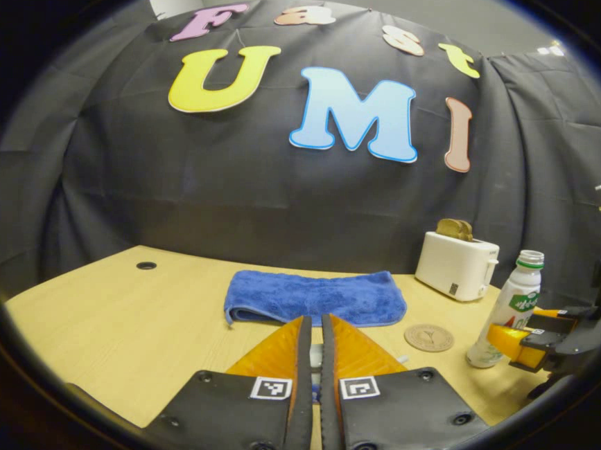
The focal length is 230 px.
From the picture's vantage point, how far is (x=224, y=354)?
233 mm

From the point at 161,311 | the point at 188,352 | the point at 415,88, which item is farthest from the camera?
the point at 415,88

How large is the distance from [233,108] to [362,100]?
37.9 centimetres

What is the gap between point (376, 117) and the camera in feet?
1.826

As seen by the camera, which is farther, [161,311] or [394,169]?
[394,169]

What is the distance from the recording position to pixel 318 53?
52.5cm

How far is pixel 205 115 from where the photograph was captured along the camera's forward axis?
1.754ft

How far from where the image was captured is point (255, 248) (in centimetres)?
62.7

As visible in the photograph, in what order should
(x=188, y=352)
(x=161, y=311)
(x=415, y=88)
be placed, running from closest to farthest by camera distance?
(x=188, y=352) < (x=161, y=311) < (x=415, y=88)

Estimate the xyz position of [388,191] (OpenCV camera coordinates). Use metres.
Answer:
(0.250, -0.109, 0.600)

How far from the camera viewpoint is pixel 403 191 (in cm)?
60.1

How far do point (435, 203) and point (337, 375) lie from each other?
69.5cm

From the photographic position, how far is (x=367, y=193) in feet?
1.968

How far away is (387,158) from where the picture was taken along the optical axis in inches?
22.78

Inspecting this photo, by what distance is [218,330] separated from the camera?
0.941ft

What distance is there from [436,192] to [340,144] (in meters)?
0.349

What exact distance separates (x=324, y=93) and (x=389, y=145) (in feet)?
0.859

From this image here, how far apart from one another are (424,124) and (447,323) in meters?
0.645

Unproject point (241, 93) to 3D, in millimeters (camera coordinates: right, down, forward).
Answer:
(-175, -417, 514)

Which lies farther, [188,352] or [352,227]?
[352,227]

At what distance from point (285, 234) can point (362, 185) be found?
26.1cm

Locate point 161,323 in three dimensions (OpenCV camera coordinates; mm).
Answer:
(-216, 171, 262)

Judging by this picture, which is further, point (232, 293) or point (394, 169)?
point (394, 169)
